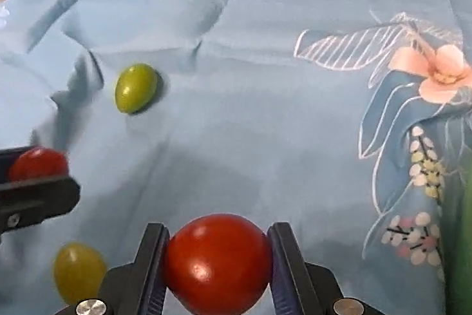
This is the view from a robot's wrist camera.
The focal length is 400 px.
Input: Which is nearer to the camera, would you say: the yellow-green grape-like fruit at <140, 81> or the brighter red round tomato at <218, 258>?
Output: brighter red round tomato
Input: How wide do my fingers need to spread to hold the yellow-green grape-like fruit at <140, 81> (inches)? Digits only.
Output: 1.3
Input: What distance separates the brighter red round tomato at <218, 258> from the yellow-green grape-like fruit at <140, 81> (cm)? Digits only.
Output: 23.9
